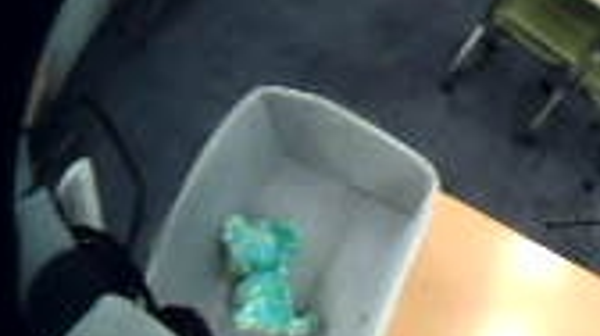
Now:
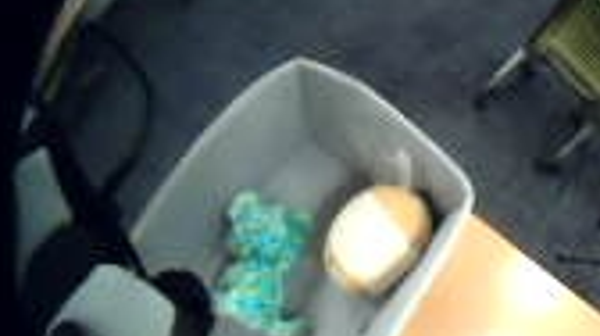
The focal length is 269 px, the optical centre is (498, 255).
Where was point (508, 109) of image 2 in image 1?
[477, 87]
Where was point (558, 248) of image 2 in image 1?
[547, 215]
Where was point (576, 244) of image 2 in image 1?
[564, 209]
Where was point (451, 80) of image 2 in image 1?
[415, 69]
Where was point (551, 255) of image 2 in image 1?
[541, 223]
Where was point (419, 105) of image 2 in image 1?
[388, 99]
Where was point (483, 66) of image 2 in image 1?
[445, 49]
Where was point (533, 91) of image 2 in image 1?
[499, 65]
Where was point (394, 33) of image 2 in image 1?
[350, 33]
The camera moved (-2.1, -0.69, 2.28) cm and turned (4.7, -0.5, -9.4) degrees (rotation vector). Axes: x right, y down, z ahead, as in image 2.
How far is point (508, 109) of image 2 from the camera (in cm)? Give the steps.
In image 1: (477, 87)
Lens distortion: too large to triangulate
Estimated depth ≈ 142.6 cm
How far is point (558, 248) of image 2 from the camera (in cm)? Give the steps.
In image 1: (547, 215)
Lens distortion: small
Without the rotation = (547, 215) rotated by (-4.7, 0.5, 9.4) degrees = (553, 246)
Disparity in x = 553 − 558 = -5 px, too small to triangulate
Estimated depth ≈ 134.8 cm
